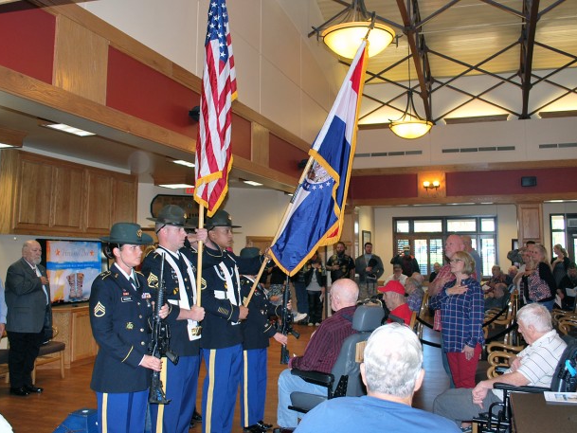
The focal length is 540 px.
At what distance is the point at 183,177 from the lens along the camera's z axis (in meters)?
8.17

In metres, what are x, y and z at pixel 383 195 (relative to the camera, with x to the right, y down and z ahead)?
(2.49, -0.55, 14.08)

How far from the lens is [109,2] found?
469cm

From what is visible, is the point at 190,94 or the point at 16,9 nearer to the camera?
the point at 16,9

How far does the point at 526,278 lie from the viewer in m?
6.51

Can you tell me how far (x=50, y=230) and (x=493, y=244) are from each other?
1459 centimetres

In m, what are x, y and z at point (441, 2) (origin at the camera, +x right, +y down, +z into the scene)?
(3.45, -4.81, 12.01)

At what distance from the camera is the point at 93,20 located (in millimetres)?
4429

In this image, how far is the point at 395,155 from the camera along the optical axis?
1394 cm

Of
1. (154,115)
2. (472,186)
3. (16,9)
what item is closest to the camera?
(16,9)

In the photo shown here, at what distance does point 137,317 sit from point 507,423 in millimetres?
2156

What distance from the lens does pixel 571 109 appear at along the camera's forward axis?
43.6 ft

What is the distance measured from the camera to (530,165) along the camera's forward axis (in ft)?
43.2

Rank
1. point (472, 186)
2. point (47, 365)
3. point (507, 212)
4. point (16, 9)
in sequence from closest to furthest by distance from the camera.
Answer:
1. point (16, 9)
2. point (47, 365)
3. point (472, 186)
4. point (507, 212)

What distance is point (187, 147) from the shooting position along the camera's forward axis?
5.76 meters

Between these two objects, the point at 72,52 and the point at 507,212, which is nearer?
the point at 72,52

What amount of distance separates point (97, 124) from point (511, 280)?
897cm

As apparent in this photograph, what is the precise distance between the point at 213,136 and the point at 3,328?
10.8 feet

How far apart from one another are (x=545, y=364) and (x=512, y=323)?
11.2 feet

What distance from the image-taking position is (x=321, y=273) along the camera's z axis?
441 inches

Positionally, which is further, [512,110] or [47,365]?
[512,110]

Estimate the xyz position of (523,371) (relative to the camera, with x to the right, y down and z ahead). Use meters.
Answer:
(1.33, 0.88, 3.02)

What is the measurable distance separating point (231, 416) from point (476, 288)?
7.07 feet
